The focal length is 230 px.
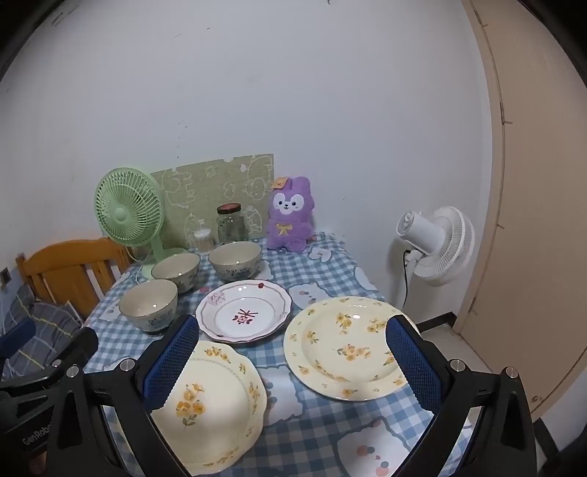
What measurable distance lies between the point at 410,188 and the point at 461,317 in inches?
36.12

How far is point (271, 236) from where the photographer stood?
25.96 inches

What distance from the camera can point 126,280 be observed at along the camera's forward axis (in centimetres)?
55.0

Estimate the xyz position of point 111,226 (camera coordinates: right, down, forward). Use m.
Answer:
(-0.462, -0.065, 0.443)

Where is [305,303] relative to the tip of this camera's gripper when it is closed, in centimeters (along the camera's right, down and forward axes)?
(2.6, 6.4, 31.2)

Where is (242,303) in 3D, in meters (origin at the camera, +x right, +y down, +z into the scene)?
(-0.099, 0.103, 0.442)

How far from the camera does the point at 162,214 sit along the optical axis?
0.491 metres

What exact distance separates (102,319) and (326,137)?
82.0cm

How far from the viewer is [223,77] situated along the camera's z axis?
518 millimetres

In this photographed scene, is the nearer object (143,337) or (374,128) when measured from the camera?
(143,337)

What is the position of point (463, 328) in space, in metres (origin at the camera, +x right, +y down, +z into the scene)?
(1.057, 0.469, 1.039)

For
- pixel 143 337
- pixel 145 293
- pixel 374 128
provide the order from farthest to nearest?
pixel 374 128 → pixel 145 293 → pixel 143 337

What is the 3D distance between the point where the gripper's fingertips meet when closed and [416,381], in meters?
0.079

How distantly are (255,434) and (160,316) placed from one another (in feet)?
0.824

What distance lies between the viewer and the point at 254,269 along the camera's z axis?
502 mm

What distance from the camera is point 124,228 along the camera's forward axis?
451mm

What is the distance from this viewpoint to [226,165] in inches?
25.37

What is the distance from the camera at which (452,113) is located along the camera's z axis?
64.2 centimetres

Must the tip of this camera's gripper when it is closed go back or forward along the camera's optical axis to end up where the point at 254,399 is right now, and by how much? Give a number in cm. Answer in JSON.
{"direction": "forward", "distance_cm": 10.2}

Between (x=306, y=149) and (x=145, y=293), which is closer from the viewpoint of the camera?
(x=145, y=293)

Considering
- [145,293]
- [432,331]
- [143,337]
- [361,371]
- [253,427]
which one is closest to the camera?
[253,427]

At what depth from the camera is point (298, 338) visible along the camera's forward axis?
315 millimetres

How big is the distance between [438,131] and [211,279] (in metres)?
0.985

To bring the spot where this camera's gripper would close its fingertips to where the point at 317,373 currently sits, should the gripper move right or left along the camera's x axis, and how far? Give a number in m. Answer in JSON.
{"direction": "right", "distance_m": 0.031}

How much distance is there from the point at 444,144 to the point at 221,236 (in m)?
0.935

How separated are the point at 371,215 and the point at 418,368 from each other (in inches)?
30.67

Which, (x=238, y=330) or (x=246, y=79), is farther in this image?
(x=246, y=79)
